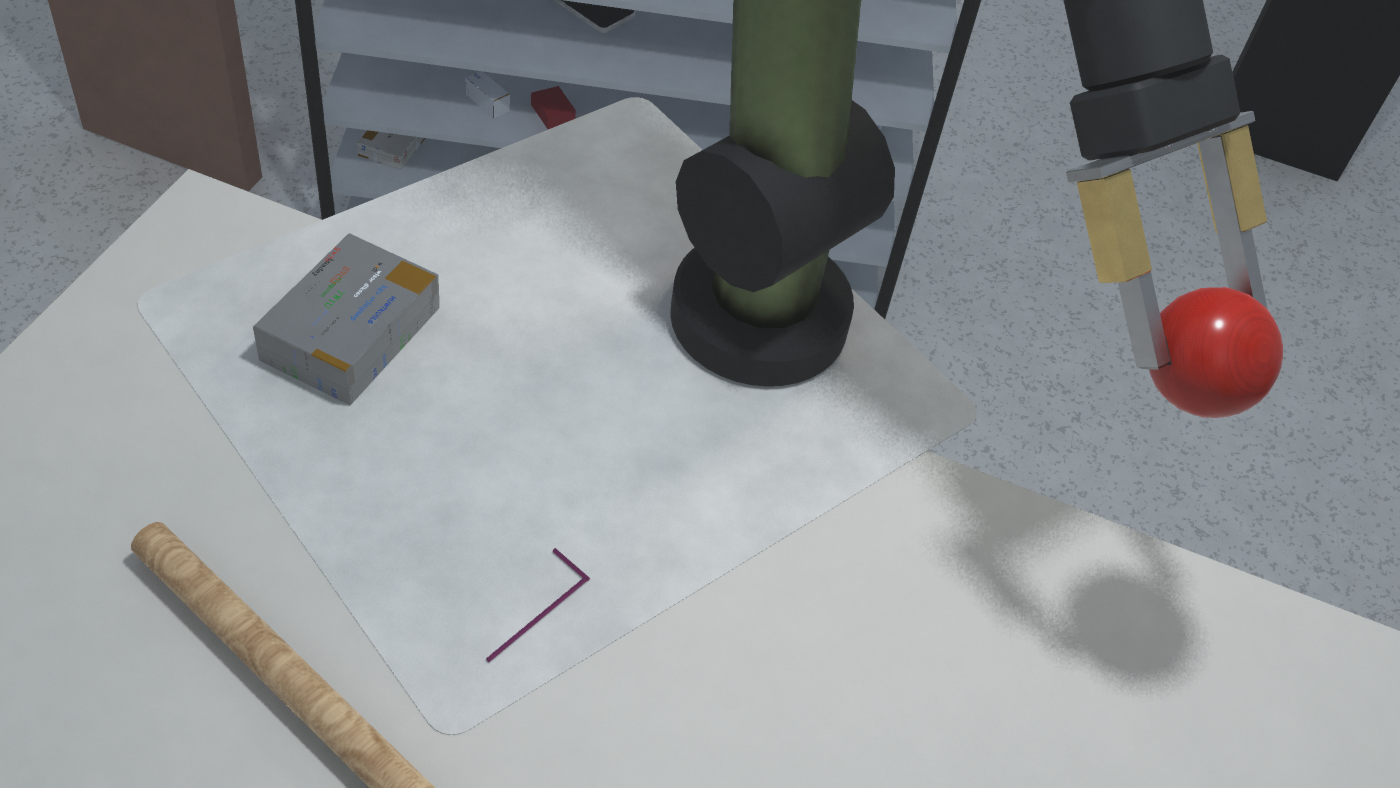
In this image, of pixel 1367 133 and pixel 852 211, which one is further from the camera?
pixel 1367 133

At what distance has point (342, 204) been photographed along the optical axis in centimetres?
232.9

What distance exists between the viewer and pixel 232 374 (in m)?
1.00

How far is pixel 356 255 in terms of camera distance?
40.92 inches

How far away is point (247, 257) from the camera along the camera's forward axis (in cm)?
107.6

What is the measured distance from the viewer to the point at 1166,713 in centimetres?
91.3

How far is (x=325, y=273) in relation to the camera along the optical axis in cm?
102.5

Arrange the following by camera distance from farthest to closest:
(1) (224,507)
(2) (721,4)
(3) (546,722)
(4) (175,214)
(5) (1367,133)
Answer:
(5) (1367,133) → (2) (721,4) → (4) (175,214) → (1) (224,507) → (3) (546,722)

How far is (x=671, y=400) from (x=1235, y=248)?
0.40m

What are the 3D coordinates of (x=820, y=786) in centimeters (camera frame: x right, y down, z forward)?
(7.1, 23.1, 85.6)

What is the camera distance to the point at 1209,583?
38.63 inches

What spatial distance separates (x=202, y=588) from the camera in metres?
0.87

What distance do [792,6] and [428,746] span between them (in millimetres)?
480

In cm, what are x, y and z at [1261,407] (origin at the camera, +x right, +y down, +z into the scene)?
(87.1, 2.1, 226.1)

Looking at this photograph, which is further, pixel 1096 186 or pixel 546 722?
pixel 546 722

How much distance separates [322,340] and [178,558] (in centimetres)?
18.2

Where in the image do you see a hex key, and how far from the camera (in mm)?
[548,608], 909 mm

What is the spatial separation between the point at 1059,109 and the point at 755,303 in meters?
1.84
